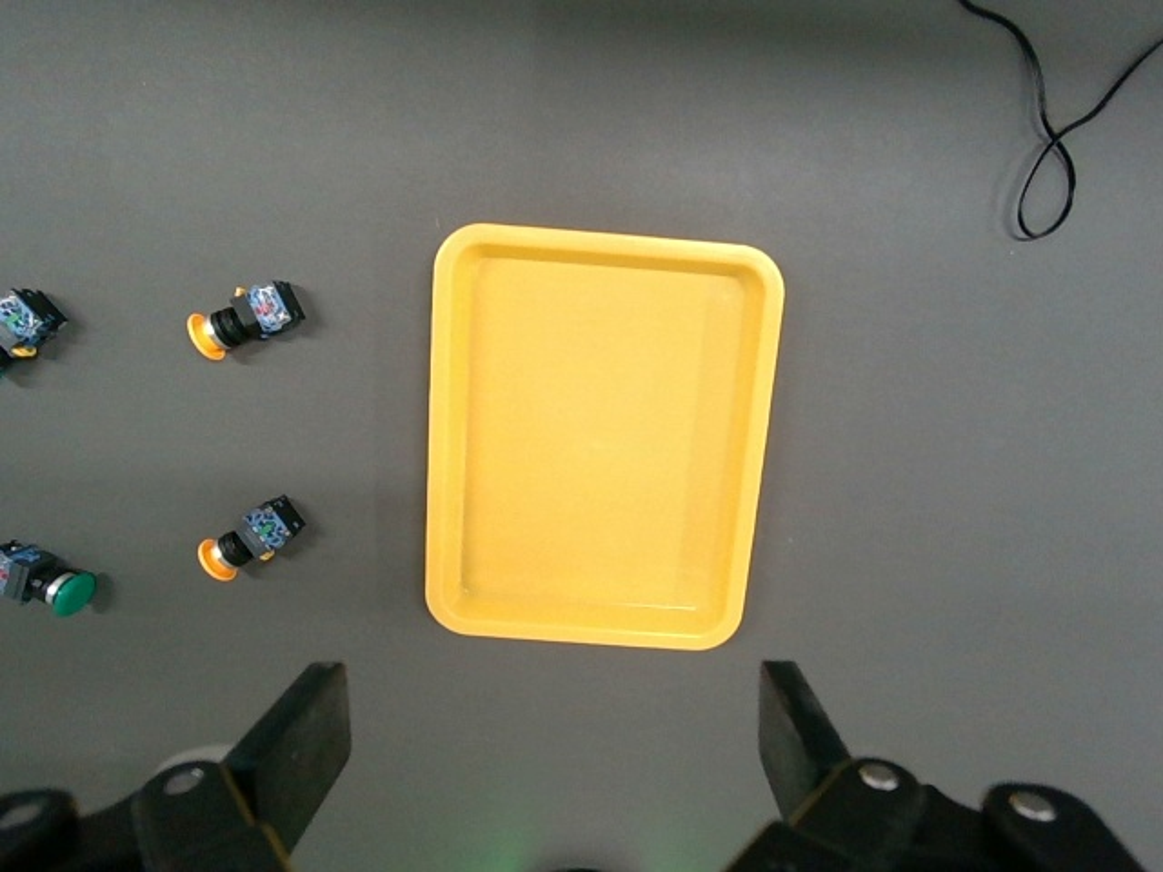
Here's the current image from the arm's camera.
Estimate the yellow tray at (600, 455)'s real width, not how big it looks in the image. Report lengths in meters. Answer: Close to 0.268 meters.
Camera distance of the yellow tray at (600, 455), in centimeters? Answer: Around 58.5 centimeters.
